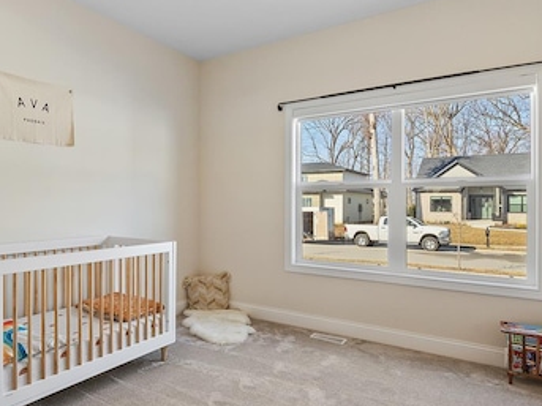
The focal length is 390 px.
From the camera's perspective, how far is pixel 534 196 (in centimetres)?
278

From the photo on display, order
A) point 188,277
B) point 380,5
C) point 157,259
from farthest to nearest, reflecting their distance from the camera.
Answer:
point 188,277 > point 380,5 > point 157,259

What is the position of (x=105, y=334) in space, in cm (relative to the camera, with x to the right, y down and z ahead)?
(-96, 75, 210)

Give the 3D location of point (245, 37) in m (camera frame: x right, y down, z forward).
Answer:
(-0.25, -1.40, 3.35)

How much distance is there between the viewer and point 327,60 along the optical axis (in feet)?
10.8

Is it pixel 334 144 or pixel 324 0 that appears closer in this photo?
pixel 324 0

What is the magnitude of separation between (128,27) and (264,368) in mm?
2733

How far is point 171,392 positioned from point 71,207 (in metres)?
1.41

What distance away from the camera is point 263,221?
3559 millimetres

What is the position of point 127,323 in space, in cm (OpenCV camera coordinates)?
(-87, 72, 222)

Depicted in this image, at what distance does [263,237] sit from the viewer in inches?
140

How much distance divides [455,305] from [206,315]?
1.89 meters

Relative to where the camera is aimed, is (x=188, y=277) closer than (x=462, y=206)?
No

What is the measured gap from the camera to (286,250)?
11.3 feet

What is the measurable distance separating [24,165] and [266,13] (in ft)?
6.62

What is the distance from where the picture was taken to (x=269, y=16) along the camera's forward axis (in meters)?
3.01

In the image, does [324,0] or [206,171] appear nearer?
[324,0]

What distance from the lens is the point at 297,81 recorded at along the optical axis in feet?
11.2

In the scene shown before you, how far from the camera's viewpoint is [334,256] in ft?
11.1

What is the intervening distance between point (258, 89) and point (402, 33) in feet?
3.89

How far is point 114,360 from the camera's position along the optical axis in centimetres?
210

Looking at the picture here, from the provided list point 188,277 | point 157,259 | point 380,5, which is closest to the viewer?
point 157,259

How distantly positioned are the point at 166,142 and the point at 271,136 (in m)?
0.93
